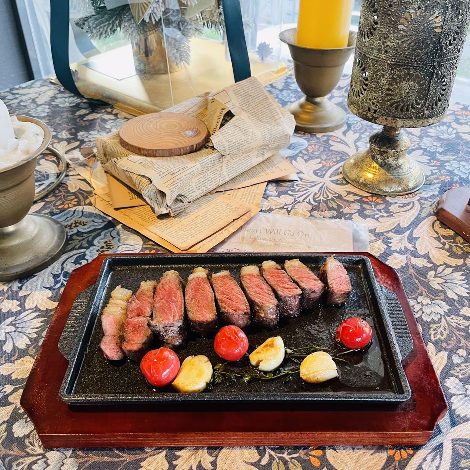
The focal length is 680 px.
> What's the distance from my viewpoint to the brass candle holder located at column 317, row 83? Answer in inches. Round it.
31 inches
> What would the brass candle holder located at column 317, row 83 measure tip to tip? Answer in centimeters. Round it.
13 centimeters
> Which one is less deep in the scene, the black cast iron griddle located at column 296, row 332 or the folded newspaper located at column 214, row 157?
the black cast iron griddle
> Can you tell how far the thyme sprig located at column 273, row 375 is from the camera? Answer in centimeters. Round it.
49 centimeters
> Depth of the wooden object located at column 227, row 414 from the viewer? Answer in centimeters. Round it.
47 centimeters
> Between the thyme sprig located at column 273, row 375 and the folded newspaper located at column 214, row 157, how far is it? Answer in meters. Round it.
0.28 meters
